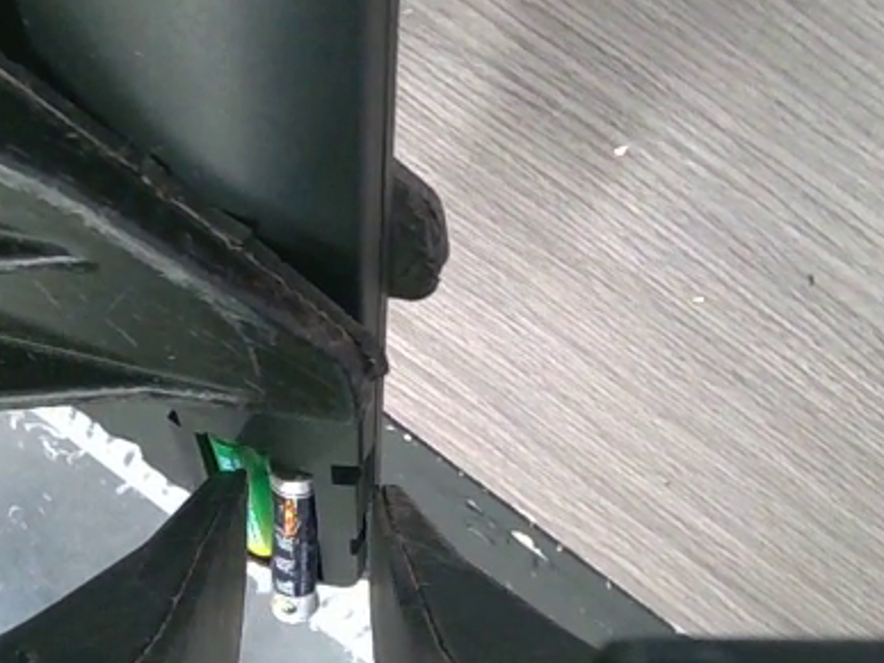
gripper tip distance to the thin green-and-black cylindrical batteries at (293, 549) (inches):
0.7
